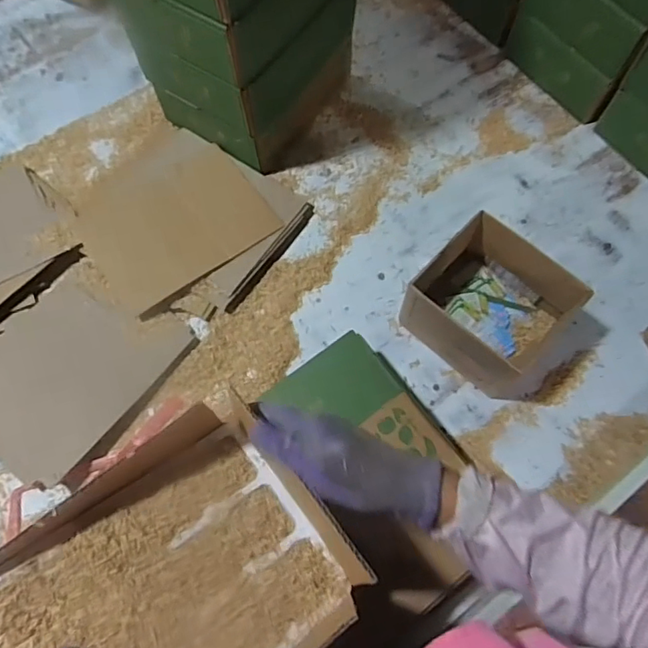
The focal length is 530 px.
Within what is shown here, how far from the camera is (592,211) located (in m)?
0.78

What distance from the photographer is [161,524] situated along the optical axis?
44.0 centimetres

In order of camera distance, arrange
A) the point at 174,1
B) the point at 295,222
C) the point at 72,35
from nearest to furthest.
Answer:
the point at 174,1 < the point at 295,222 < the point at 72,35

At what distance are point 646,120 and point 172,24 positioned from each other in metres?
0.65

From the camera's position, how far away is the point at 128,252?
739 mm

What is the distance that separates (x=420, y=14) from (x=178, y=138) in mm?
487

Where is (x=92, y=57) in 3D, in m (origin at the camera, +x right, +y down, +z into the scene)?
(-0.391, -0.452, 0.898)

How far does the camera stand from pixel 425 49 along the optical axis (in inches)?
35.32

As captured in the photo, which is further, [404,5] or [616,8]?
[404,5]

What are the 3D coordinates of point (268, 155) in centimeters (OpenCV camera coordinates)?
(-8.1, -24.9, 77.5)

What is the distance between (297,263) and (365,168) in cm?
19.4

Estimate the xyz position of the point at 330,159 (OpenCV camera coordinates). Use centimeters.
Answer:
(1.0, -25.7, 81.7)

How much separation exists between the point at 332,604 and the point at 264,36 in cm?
58.8

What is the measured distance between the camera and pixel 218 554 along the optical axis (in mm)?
437

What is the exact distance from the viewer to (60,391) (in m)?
0.68

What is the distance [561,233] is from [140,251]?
605 mm

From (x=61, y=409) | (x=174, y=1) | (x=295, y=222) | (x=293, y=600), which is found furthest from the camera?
(x=295, y=222)

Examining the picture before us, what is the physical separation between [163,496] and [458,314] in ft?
1.40

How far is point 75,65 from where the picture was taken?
0.89 m

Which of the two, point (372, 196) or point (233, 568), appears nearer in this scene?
point (233, 568)

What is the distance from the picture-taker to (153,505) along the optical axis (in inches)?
17.56

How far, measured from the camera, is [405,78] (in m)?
0.86

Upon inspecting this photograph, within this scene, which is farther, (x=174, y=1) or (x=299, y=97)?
(x=299, y=97)
